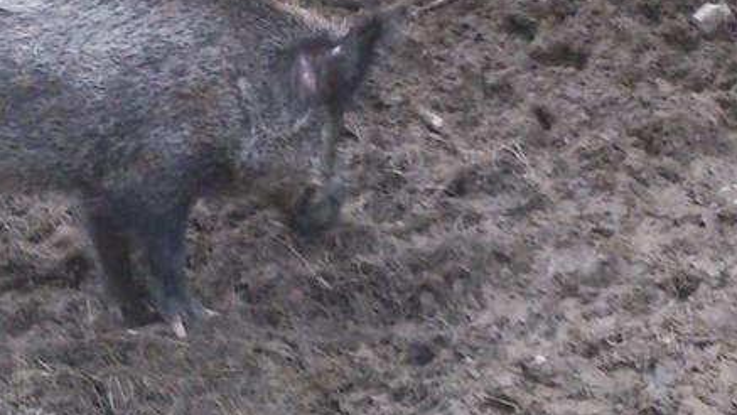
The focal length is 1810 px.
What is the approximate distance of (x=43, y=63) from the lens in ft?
15.7

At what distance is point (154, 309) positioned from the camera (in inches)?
198

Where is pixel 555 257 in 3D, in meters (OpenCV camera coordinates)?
(0.52, 0.14, 5.08)

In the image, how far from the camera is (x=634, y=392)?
14.6ft

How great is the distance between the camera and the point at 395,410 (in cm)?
449

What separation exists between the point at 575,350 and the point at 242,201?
1.23 meters

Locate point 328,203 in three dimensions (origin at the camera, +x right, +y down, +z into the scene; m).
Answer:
(-0.12, -0.01, 5.16)

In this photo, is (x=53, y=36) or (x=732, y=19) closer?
(x=53, y=36)

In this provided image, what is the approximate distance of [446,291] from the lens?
16.3 ft

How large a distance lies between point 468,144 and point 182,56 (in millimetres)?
1129

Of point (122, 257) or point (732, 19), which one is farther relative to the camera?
point (732, 19)

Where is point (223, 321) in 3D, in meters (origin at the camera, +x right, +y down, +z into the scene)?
(-0.40, 0.31, 4.97)

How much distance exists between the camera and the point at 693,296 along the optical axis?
4845 mm

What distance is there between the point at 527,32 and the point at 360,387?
2.03 metres

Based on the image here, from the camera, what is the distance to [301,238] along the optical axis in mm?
5323

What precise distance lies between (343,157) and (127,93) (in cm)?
98

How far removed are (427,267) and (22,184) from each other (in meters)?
1.15

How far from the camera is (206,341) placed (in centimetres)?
483

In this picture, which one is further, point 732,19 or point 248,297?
point 732,19

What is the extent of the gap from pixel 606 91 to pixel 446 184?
2.36 ft

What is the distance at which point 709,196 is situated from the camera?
531 cm
